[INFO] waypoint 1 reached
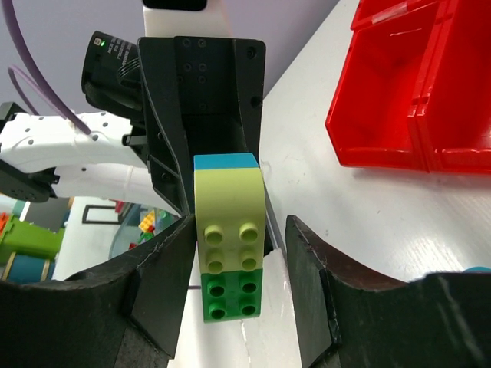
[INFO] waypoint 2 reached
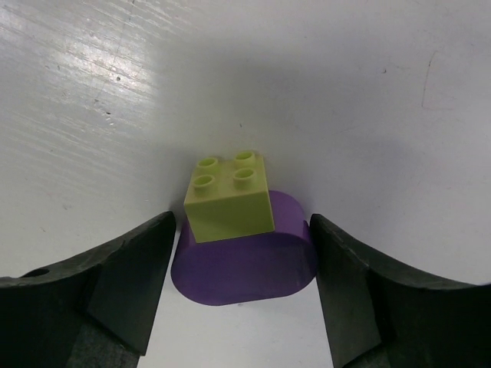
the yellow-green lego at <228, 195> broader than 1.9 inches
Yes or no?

No

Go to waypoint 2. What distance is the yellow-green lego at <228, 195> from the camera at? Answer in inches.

Roughly 4.3 inches

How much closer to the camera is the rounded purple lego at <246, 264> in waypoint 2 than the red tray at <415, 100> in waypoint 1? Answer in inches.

6.6 inches

